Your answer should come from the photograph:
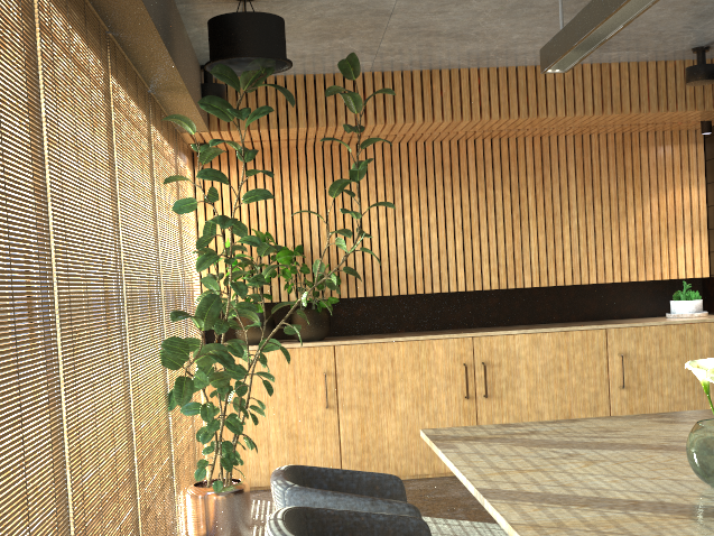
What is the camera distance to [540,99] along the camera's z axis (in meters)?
8.35

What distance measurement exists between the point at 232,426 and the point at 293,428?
2.16m

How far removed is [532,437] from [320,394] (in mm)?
3912

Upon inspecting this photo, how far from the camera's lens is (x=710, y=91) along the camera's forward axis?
27.7ft

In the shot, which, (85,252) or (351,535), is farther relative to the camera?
(85,252)

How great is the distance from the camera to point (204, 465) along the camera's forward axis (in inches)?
272

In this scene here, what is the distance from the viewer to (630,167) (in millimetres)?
9560

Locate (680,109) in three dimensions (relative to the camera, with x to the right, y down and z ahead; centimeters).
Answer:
(274, -134, 844)

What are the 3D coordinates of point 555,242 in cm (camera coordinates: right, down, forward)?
(190, -24, 950)

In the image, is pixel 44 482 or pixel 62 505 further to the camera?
pixel 62 505

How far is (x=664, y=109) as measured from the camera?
27.6 feet

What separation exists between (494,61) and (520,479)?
15.9 feet

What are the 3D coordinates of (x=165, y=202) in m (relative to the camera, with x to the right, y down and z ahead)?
(-1.33, -0.45, 6.97)

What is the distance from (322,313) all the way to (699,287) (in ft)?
12.5

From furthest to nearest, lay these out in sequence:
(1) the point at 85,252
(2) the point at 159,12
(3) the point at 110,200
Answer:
(2) the point at 159,12 → (3) the point at 110,200 → (1) the point at 85,252

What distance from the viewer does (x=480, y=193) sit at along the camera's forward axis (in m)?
9.46

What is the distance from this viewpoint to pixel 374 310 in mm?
9568

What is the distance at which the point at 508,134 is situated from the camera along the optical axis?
9.20 metres

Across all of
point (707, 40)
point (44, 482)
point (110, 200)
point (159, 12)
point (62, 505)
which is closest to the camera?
point (44, 482)

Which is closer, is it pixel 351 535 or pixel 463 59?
pixel 351 535

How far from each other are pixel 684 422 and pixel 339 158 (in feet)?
16.2

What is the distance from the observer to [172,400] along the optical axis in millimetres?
6381

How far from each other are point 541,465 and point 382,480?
33.4 inches
